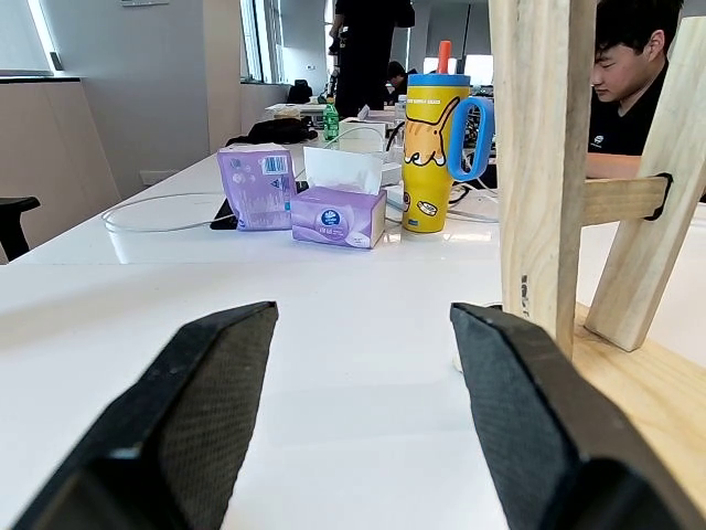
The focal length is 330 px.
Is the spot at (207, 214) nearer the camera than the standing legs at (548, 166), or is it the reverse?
The standing legs at (548, 166), by the look of it.
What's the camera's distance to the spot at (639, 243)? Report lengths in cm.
24.3cm or so.
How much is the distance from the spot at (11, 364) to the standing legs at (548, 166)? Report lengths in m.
Roughly 0.405m in a straight line.
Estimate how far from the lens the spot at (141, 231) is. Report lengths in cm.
Maybe 52.0cm.
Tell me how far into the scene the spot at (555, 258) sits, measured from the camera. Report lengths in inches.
Maybe 7.0in.
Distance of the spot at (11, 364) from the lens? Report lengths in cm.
About 26.8cm from the camera.
